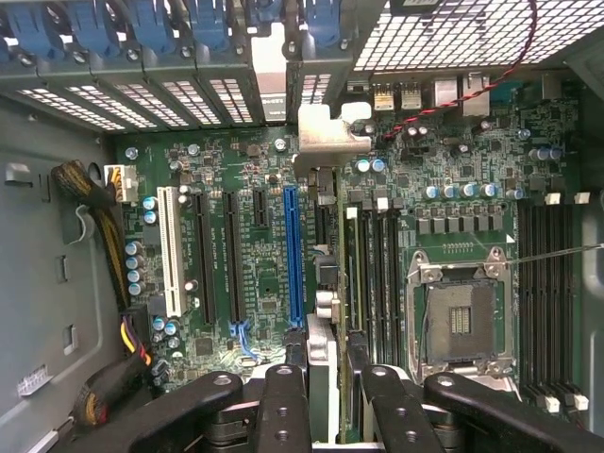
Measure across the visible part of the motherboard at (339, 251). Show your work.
Physical size ≈ 27.2 cm
Opposite edges: (128, 264), (521, 240)
Apparent size = √((521 - 128)² + (264 - 240)²) = 394 px
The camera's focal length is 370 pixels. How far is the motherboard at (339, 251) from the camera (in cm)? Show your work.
Depth = focal length · physical size / apparent size = 370 · 27.2 / 394 = 25.5 cm
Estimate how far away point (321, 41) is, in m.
0.139
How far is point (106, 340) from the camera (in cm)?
23.3
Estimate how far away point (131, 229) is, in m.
0.251
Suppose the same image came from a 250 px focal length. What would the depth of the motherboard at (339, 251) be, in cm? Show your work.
Depth = focal length · physical size / apparent size = 250 · 27.2 / 394 = 17.3 cm
